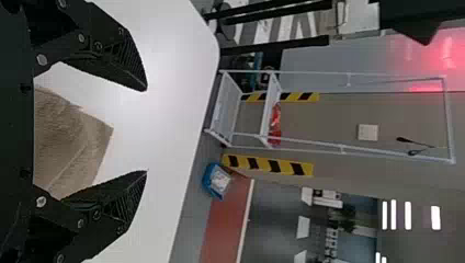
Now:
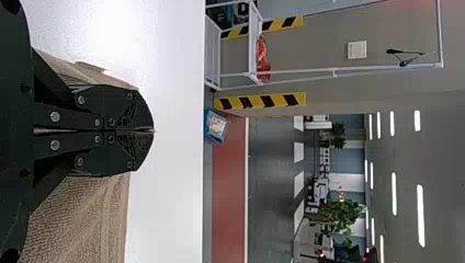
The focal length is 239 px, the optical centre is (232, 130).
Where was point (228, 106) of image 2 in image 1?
[235, 164]
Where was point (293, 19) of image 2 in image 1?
[309, 94]
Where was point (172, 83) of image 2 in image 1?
[170, 125]
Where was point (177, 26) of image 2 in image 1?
[186, 79]
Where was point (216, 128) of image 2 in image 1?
[219, 183]
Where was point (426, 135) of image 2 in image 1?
[445, 237]
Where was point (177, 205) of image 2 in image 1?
[144, 242]
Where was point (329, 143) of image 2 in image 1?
[338, 224]
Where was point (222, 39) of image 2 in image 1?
[241, 101]
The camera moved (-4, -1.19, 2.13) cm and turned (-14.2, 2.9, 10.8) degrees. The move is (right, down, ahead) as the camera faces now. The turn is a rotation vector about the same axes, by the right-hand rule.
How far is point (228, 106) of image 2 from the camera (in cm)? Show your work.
Same point in image 1: (235, 164)
Lens distortion: small
Without the rotation = (235, 164) rotated by (14.2, -2.9, -10.8) degrees = (224, 105)
Shift in x = 224 - 228 = -4 px, too small to triangulate
Depth ≈ 210.2 cm
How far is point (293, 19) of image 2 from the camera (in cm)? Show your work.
Same point in image 1: (309, 94)
Lens distortion: small
Without the rotation = (309, 94) rotated by (14.2, -2.9, -10.8) degrees = (287, 17)
Shift in x = 287 - 293 = -6 px, too small to triangulate
Depth ≈ 188.3 cm
